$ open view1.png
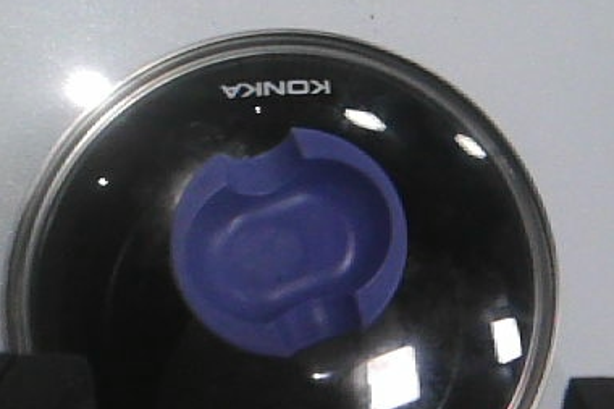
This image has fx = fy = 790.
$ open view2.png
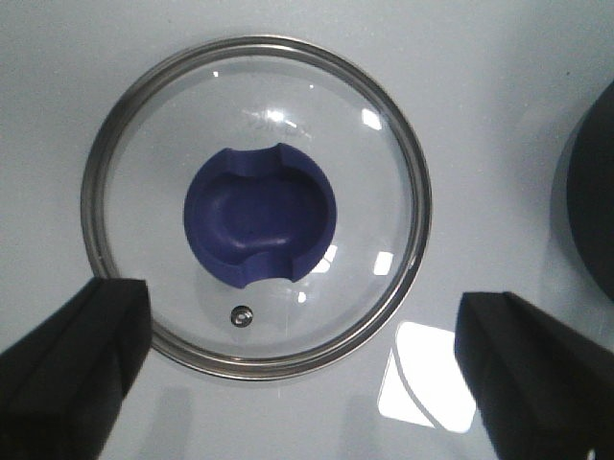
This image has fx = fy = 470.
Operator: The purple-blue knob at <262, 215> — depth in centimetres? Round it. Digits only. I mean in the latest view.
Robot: 19
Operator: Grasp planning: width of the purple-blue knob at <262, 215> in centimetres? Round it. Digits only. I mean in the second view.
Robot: 6
